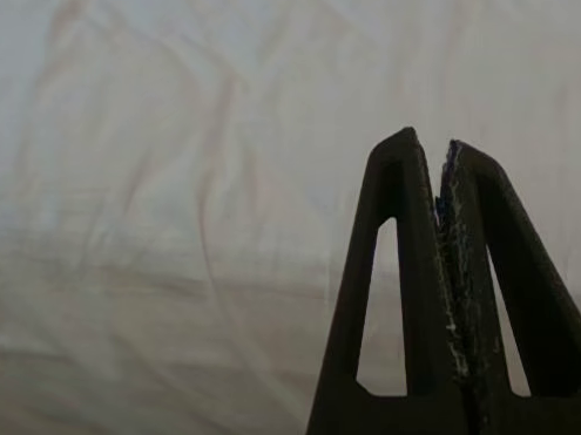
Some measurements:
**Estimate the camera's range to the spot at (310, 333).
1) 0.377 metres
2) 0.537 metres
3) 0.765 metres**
1

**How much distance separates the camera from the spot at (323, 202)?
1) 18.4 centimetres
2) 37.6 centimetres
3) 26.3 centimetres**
2

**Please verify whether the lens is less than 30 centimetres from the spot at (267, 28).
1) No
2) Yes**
1

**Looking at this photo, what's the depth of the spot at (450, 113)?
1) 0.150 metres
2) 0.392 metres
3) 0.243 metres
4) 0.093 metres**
2

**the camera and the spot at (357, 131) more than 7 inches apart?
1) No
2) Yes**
2

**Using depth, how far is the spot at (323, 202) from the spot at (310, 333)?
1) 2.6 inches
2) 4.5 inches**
1

